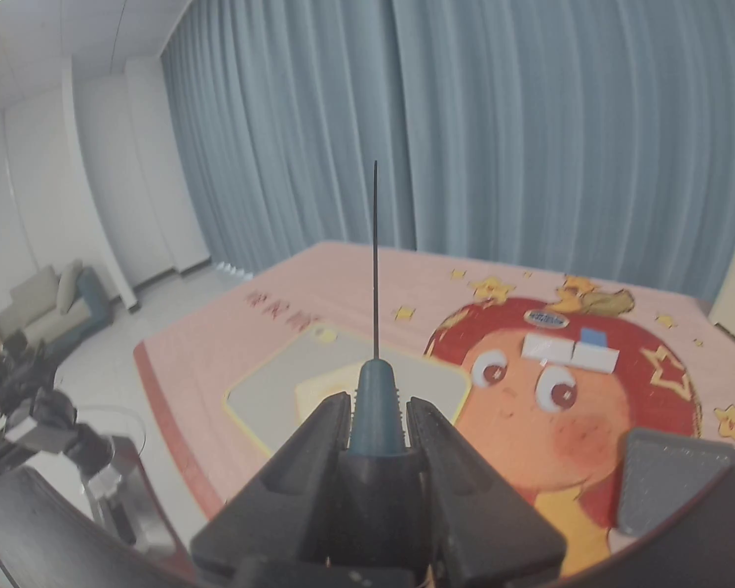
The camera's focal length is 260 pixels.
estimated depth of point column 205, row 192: 233.4 cm
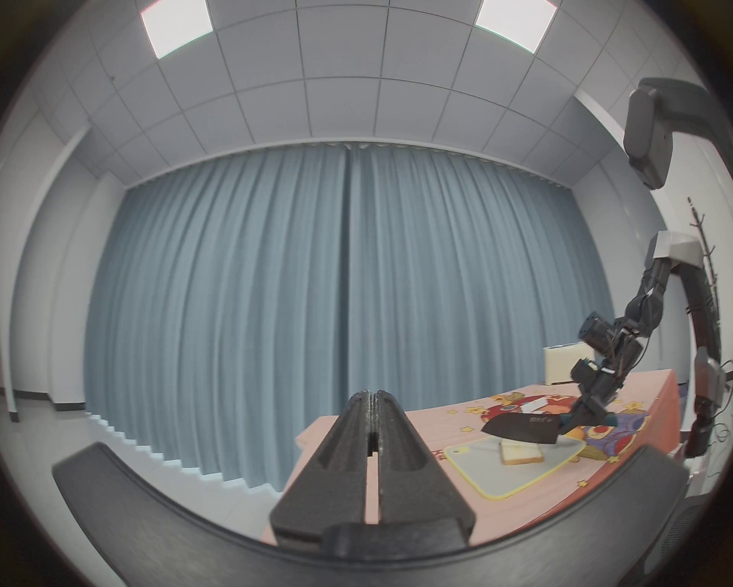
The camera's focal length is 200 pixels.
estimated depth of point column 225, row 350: 105.4 cm
